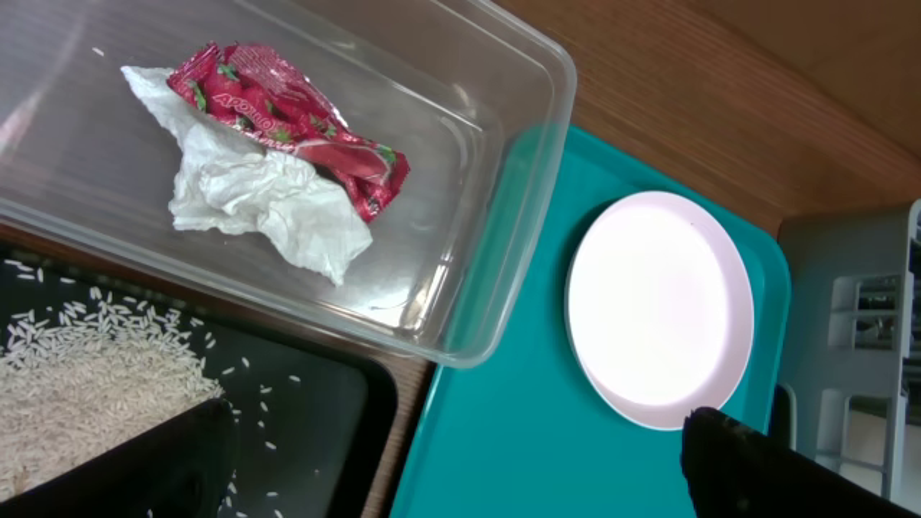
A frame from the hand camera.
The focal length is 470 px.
Which direction, left or right, aligns the end effector with the red wrapper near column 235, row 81? left
The white napkin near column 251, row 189: nearer than 20 inches to the end effector's fingertips? yes
Tool tip moves 12 inches along its heading. Still short of the red wrapper afterwards? no
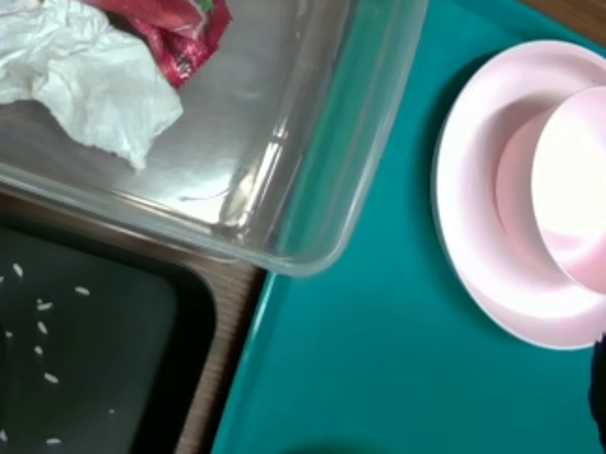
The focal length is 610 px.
Which direction, left or right, aligns the end effector with the white napkin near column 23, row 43? left
Tool tip moves 12 inches along its heading. Still short of the white napkin afterwards? no
